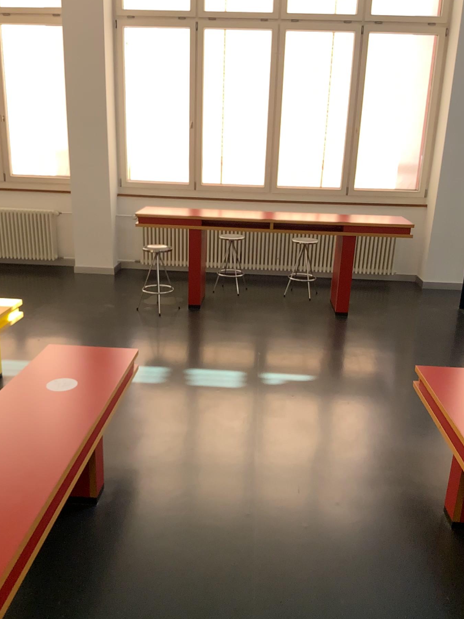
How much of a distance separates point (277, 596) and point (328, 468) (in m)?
0.89

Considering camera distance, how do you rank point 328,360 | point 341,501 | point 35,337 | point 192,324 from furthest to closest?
point 192,324 → point 35,337 → point 328,360 → point 341,501

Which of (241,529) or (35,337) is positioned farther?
(35,337)

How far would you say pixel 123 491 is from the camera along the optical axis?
2533 millimetres

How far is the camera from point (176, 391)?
140 inches

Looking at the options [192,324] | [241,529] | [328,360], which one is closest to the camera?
[241,529]

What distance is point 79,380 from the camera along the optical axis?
261 cm

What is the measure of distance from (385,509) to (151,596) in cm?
112

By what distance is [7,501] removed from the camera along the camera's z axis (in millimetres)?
1757

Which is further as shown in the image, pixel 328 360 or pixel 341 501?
pixel 328 360

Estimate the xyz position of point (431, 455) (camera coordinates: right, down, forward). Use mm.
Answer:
(1048, 767, 2904)

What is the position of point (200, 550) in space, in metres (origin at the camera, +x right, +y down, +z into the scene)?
(-0.13, 0.96, 2.20)

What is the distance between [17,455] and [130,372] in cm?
93

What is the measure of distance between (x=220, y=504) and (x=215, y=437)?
58cm

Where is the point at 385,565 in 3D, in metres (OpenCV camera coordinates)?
(0.60, 1.01, 2.17)

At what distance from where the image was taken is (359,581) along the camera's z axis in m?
2.09

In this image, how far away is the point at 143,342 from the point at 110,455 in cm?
167

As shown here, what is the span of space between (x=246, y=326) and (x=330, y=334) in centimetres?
73

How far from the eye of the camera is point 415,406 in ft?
11.3

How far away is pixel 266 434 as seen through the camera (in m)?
3.09

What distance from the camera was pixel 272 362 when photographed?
406cm

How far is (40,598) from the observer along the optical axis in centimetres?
194
